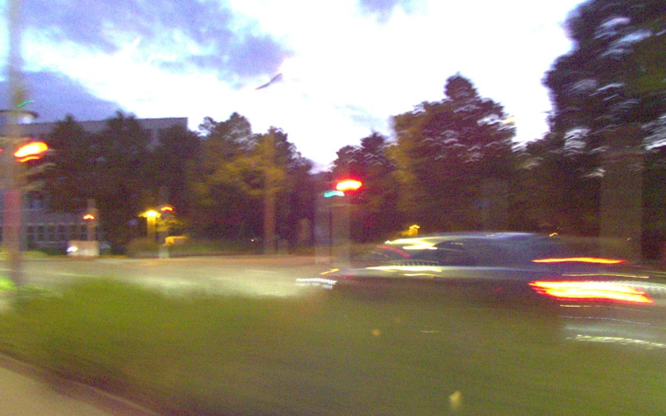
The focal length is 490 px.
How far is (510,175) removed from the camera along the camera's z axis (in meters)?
26.3

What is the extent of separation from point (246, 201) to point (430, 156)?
17139 millimetres

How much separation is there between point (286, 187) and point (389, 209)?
10783 millimetres

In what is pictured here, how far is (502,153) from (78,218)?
132 feet

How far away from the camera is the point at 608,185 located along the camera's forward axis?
2260 cm

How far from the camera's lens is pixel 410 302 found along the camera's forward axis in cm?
623

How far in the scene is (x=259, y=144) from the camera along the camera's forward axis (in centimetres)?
4217

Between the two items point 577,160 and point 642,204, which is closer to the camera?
point 577,160

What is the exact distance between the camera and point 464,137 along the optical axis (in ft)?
93.1

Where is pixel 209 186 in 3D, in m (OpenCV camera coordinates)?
(-9.80, -1.65, 39.21)

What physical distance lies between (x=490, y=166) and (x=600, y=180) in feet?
21.3

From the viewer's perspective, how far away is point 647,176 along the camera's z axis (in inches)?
991

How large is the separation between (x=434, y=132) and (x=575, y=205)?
11.0m

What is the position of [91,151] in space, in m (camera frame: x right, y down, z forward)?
(-22.94, -5.25, 46.73)

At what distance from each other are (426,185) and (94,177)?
3324 cm

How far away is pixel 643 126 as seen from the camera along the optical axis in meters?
16.9

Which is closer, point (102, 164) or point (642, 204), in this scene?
point (642, 204)

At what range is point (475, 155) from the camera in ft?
107

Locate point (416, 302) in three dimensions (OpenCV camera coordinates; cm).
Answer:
(106, 117, 621)

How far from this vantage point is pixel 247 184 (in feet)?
133

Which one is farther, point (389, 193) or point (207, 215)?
point (389, 193)

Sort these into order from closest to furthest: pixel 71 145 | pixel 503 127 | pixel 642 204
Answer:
pixel 642 204
pixel 503 127
pixel 71 145

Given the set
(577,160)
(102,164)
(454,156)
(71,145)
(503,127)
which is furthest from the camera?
(102,164)
